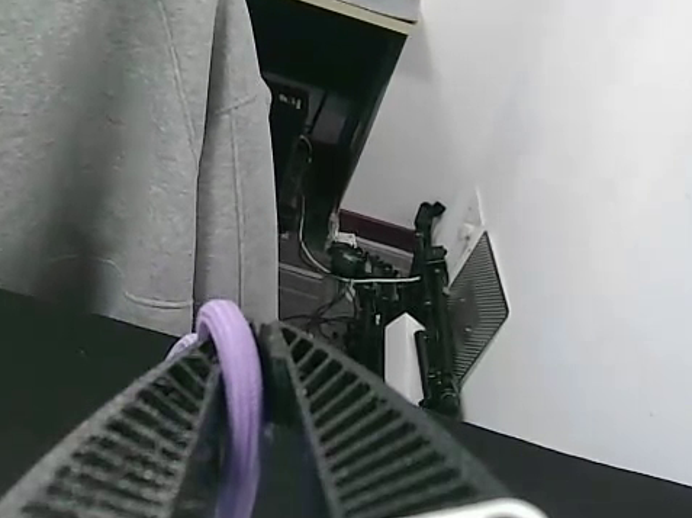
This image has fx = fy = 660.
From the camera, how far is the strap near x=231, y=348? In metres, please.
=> The depth is 0.122 metres.
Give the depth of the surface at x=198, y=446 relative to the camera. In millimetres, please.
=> That's 101 millimetres.
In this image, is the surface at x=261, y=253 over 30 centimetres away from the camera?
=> Yes
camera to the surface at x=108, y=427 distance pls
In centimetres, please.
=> 10.0 centimetres from the camera.
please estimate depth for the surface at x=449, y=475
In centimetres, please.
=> The depth is 9.4 centimetres.
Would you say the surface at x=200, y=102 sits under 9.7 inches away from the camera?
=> No
